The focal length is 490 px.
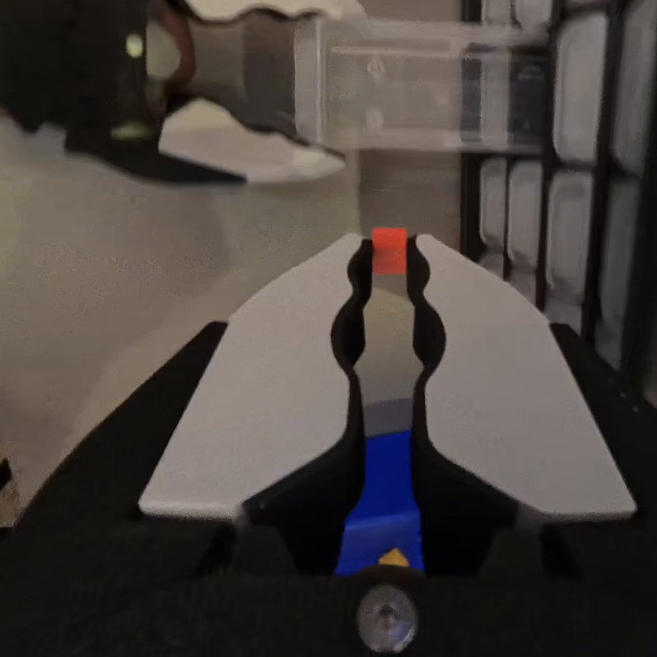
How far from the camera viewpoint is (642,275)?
143 mm

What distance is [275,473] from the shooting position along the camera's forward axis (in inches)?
2.79

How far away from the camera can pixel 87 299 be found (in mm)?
355

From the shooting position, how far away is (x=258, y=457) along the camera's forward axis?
0.241 feet

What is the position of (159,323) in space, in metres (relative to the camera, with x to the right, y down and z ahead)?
(-0.114, -0.007, 0.364)

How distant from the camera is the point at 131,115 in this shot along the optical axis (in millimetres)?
199

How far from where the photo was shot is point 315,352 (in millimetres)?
89

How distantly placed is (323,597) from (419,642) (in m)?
0.01

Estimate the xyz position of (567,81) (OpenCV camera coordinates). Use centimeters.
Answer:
(9.6, -9.9, 17.4)

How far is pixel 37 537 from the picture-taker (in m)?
0.07

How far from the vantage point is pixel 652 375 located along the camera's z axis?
0.15 m

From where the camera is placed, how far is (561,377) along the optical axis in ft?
0.26

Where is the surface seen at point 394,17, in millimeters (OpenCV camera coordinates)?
(43, -197, 285)
